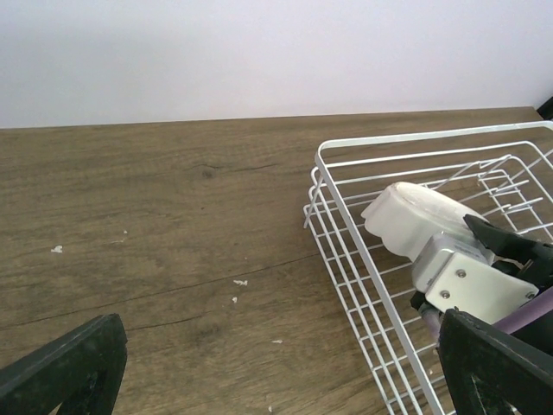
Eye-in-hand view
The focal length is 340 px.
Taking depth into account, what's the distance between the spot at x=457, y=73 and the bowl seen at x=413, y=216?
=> 15 inches
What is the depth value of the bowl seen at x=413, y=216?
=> 12 inches
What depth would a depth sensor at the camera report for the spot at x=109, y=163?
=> 16 inches
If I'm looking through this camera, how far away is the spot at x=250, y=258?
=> 15 inches
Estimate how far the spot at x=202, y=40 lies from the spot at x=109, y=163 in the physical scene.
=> 7 inches
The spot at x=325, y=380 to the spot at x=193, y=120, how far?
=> 14 inches
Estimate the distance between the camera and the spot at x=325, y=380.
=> 13 inches
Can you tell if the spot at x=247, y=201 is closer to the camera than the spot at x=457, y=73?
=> yes
